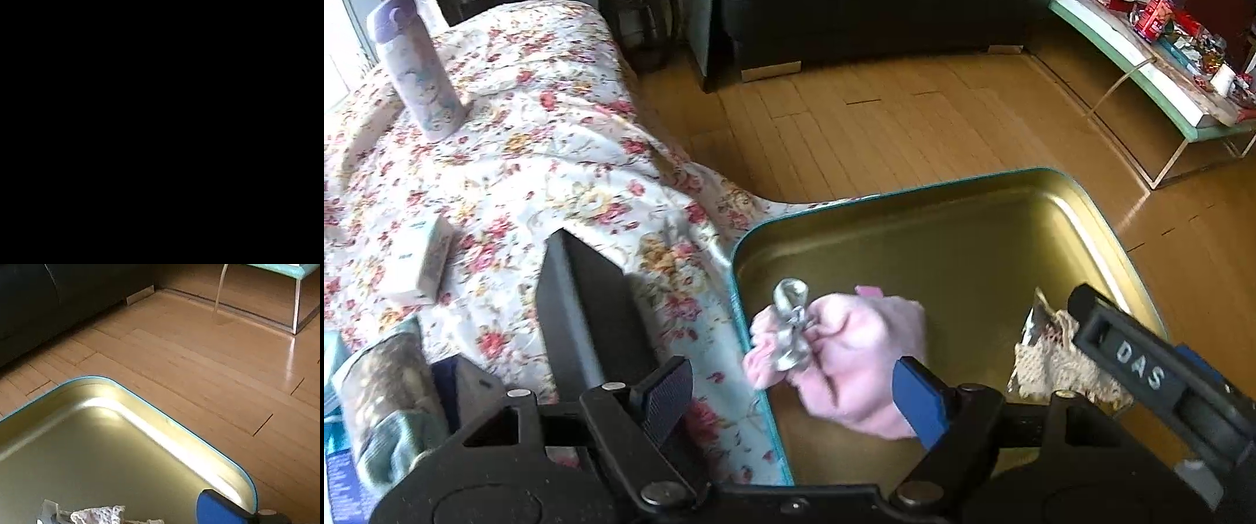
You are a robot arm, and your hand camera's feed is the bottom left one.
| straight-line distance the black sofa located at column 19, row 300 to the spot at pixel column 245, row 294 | 81.9cm |
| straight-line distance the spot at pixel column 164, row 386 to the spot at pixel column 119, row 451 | 63.6cm |
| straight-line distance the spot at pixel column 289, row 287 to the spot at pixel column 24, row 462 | 130.0cm |
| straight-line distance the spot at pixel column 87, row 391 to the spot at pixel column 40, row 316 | 79.3cm |
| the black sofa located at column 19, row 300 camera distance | 90.1cm |
